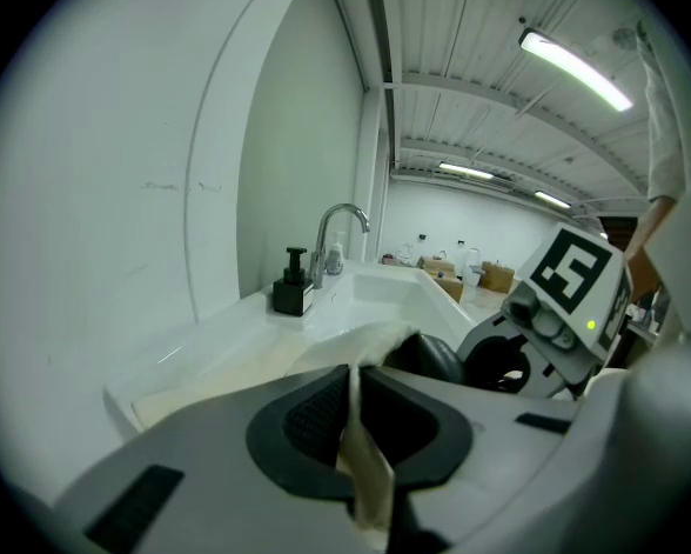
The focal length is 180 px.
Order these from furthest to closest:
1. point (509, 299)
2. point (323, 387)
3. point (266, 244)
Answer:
1. point (266, 244)
2. point (509, 299)
3. point (323, 387)

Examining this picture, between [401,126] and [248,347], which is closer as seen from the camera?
[248,347]

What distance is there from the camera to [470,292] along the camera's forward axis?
3497 millimetres

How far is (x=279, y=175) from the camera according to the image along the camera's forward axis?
0.568 meters

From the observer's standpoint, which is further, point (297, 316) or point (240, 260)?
point (240, 260)

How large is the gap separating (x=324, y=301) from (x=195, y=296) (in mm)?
311

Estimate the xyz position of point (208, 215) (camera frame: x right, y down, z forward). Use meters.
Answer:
(-0.203, -0.090, 0.220)

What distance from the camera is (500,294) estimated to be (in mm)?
3469

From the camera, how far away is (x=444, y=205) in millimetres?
4106

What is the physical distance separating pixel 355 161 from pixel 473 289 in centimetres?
388.2

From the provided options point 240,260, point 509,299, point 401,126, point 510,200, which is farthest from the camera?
point 510,200

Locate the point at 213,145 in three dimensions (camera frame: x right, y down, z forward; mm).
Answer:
(-195, -192, 190)

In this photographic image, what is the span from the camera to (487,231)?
154.66 inches

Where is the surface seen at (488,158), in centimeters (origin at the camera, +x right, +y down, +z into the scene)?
(284.4, -242.1, 254.8)

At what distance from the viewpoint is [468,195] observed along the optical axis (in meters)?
3.892

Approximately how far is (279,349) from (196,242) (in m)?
0.210

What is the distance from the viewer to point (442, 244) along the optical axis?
432.2cm

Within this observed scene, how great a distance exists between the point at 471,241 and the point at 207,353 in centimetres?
541.4

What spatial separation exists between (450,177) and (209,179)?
5200mm

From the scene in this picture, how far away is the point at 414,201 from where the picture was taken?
4.284 meters

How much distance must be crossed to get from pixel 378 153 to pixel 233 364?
10.392ft

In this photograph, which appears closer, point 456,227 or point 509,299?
point 509,299

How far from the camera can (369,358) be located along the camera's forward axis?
9.8 centimetres
